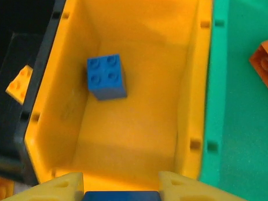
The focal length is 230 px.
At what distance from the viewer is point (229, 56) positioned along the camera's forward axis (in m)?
0.239

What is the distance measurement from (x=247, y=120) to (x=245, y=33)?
0.080 meters

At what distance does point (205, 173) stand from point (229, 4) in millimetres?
129

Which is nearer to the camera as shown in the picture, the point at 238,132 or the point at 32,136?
the point at 32,136

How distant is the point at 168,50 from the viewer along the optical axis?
24.8cm

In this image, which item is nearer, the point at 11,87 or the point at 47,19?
the point at 11,87

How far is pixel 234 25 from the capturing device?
0.201 m

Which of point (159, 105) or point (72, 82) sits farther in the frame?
point (159, 105)

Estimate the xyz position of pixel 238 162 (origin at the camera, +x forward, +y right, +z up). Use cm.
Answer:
(21.0, 9.3, -5.6)

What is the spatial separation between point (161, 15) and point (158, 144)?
120 mm

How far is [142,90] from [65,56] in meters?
0.091

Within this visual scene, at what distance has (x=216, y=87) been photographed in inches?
6.04

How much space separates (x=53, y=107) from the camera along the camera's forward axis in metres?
0.174

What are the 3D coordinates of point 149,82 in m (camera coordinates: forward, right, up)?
(0.241, 0.015, 0.019)

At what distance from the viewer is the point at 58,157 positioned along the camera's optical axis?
0.192 meters

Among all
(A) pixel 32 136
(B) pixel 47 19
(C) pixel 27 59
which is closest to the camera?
(A) pixel 32 136

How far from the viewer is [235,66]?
0.236 metres

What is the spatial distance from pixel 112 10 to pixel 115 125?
11.2cm

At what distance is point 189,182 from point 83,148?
162 mm

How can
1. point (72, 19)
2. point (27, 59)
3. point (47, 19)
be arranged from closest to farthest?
1. point (72, 19)
2. point (47, 19)
3. point (27, 59)

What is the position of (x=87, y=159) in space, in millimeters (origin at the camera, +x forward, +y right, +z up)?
(224, -47, -59)

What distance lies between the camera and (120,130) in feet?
0.753

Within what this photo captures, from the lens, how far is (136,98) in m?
0.237
